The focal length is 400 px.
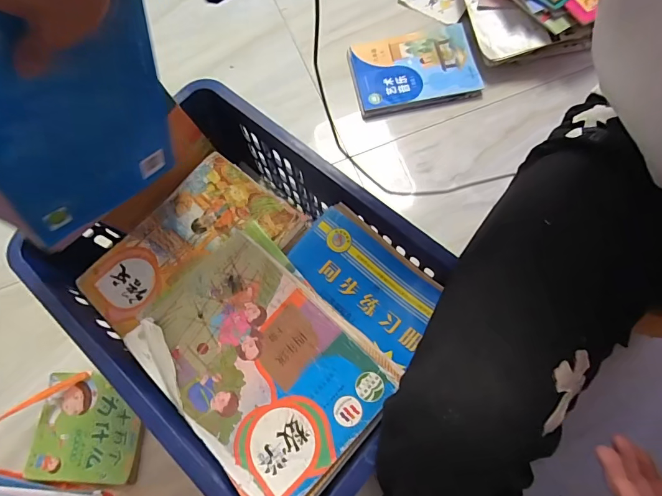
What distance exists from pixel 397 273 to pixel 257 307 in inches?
6.62

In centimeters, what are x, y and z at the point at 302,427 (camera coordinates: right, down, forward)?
(-2.9, 18.4, 40.6)

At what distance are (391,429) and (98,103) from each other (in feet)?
1.355

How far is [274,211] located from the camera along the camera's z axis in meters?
0.526

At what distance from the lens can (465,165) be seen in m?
0.807

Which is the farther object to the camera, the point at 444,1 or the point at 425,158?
the point at 444,1

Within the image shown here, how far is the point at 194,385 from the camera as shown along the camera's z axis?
1.416 feet

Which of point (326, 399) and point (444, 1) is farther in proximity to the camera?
point (444, 1)

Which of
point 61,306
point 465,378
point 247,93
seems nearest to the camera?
point 465,378

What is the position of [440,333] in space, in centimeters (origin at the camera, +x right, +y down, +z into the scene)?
(9.1, 7.1, 33.0)

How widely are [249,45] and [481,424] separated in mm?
965

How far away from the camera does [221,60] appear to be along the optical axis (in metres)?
0.940

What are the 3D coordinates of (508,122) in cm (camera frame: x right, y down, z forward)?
(37.0, -26.2, 82.8)

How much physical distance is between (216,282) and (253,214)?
111 mm

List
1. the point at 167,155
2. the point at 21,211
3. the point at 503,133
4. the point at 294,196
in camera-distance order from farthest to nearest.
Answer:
the point at 503,133 → the point at 294,196 → the point at 167,155 → the point at 21,211

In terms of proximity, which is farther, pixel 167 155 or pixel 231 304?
pixel 167 155

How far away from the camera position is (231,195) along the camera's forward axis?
1.791 ft

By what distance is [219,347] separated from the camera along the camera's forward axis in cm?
44.4

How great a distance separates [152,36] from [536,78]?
948mm

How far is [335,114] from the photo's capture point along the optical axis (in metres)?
0.877

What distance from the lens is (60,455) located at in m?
0.670

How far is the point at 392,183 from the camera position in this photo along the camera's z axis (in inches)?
31.77

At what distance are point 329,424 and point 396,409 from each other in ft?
0.367
